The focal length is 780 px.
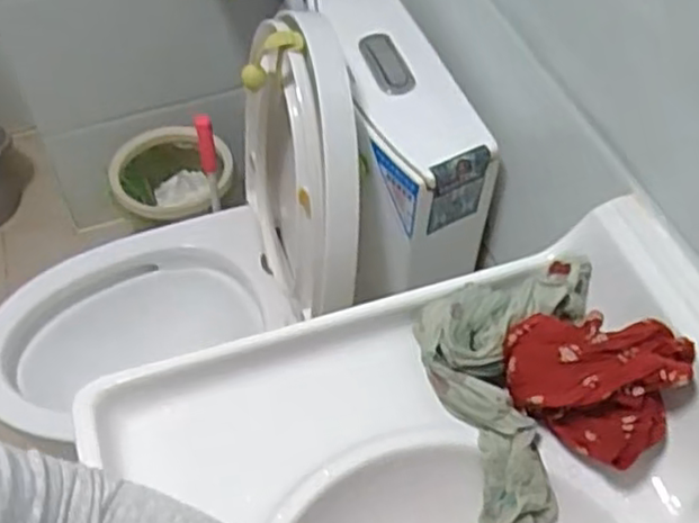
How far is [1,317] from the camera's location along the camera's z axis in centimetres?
119.3

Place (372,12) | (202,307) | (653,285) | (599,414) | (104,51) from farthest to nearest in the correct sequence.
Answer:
(104,51) → (202,307) → (372,12) → (653,285) → (599,414)

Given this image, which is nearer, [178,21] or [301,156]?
[301,156]

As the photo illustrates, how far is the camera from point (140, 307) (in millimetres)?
1233

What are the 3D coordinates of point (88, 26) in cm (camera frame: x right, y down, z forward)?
(-48.9, -44.0, 148.5)

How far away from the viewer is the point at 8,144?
1.665m

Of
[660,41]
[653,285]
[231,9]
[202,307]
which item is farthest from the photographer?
[660,41]

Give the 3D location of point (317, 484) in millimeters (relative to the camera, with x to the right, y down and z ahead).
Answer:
(-24, 173, 600)

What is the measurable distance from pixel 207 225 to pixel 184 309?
139mm

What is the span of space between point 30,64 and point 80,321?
66.4 cm

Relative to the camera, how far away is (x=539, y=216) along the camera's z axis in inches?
41.45

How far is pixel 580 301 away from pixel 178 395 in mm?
340

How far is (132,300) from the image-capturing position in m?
1.234

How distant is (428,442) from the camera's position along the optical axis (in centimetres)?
62.2

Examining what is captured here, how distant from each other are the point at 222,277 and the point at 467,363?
0.682 metres

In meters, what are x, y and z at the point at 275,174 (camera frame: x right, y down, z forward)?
(-0.109, -0.127, 1.152)

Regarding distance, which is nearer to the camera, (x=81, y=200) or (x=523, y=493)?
(x=523, y=493)

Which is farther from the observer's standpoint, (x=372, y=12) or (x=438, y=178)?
(x=372, y=12)

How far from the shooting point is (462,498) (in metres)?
0.625

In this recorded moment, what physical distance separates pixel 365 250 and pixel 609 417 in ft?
1.543

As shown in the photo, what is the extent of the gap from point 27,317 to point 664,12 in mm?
1530

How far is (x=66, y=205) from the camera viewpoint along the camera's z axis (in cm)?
170.1

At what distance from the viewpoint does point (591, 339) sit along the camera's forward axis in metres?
0.579
